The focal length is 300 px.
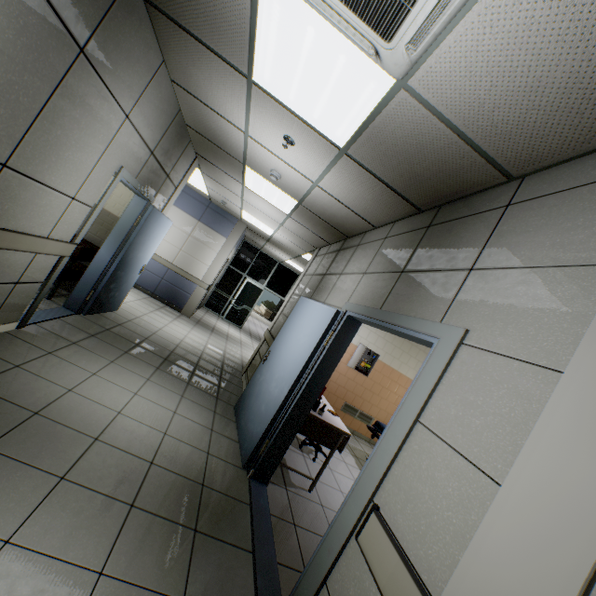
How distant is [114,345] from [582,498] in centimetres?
493

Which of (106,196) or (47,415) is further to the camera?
(106,196)

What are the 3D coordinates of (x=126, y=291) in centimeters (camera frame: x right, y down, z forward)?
(-322, -13, 559)

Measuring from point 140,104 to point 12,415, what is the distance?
3099mm

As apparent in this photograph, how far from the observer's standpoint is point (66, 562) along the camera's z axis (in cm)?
160

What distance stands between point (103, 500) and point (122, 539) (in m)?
0.31

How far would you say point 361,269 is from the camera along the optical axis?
12.0 feet

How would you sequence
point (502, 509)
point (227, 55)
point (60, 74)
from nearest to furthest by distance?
1. point (502, 509)
2. point (60, 74)
3. point (227, 55)

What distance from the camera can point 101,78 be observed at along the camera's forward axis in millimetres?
2479

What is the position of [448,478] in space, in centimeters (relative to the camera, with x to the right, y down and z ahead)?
(66, 79, 130)

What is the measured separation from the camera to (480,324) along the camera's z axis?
5.25 feet

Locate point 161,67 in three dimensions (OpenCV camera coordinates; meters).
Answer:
(-1.43, -2.41, 3.11)

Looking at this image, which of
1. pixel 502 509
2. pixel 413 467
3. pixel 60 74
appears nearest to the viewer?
pixel 502 509

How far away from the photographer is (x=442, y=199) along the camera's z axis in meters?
2.61

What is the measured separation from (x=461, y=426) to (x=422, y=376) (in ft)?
1.24

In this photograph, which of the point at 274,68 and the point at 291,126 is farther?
the point at 291,126

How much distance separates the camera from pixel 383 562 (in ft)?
4.25

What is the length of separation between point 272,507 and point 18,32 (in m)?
4.07

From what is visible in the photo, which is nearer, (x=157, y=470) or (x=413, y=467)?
(x=413, y=467)

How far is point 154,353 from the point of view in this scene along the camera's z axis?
193 inches

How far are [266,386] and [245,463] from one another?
0.94 meters

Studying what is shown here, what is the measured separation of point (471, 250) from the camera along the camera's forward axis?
201 cm

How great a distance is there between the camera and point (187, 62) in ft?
9.37
